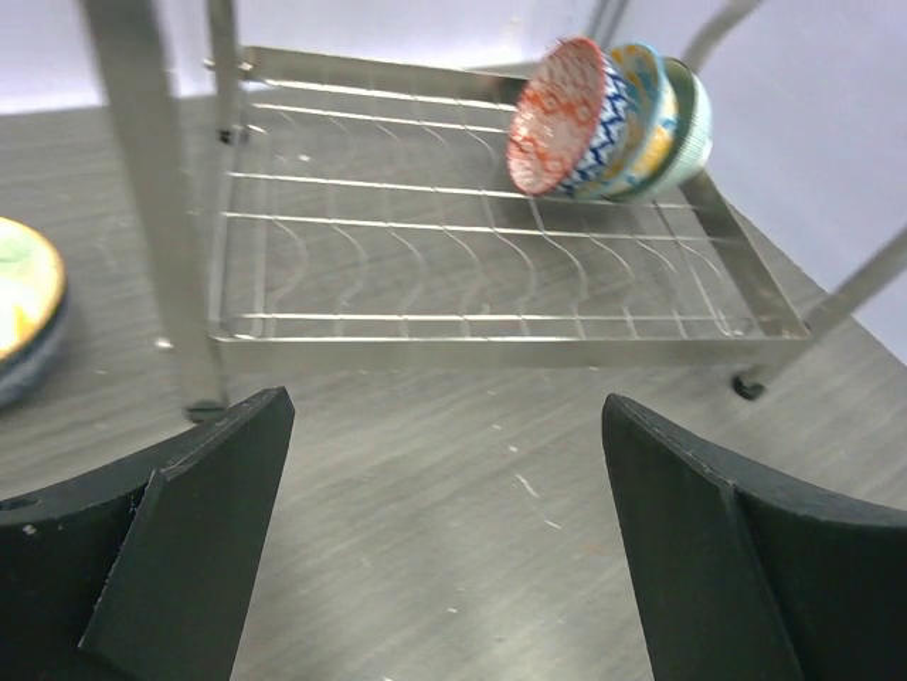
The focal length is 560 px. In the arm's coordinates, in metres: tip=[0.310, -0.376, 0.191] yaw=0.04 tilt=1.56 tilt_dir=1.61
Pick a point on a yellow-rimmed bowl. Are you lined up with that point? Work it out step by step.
Yellow-rimmed bowl: pixel (649, 131)
Going straight down, the gripper lands at: (370, 587)
Gap right in the image ~ 0.153 m
Gap up in the image ~ 0.277 m
Image right, in the arm's axes = (cos(yaw), sin(yaw)) = (cos(0.04), sin(0.04)) = (0.999, 0.040)
Image up, in the arm's axes = (-sin(yaw), cos(yaw)) = (-0.040, 0.999)
Move = gap right * image right + gap up * image up = 0.153 * (0.999, 0.040) + 0.277 * (-0.040, 0.999) = (0.142, 0.283) m
Target = tip + move = (0.310, -0.376) + (0.142, 0.283) = (0.452, -0.093) m
Length of the move = sqrt(0.142**2 + 0.283**2) = 0.317 m
Lined up (within 0.02 m)? 0.317 >= 0.02, so no
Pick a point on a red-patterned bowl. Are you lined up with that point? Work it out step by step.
Red-patterned bowl: pixel (559, 105)
Going straight down, the gripper lands at: (370, 587)
Gap right in the image ~ 0.112 m
Gap up in the image ~ 0.364 m
Image right, in the arm's axes = (cos(yaw), sin(yaw)) = (cos(0.04), sin(0.04)) = (0.999, 0.040)
Image up, in the arm's axes = (-sin(yaw), cos(yaw)) = (-0.040, 0.999)
Move = gap right * image right + gap up * image up = 0.112 * (0.999, 0.040) + 0.364 * (-0.040, 0.999) = (0.097, 0.368) m
Target = tip + move = (0.310, -0.376) + (0.097, 0.368) = (0.407, -0.008) m
Length of the move = sqrt(0.097**2 + 0.368**2) = 0.381 m
Lined up (within 0.02 m)? 0.381 >= 0.02, so no
